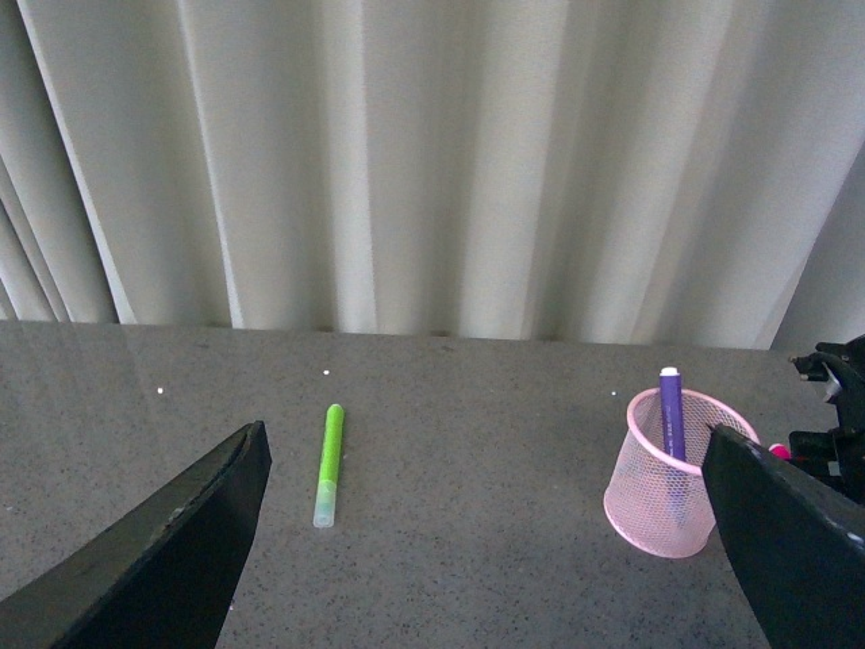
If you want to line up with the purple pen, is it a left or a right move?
right
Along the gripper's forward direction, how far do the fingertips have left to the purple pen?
around 25 cm
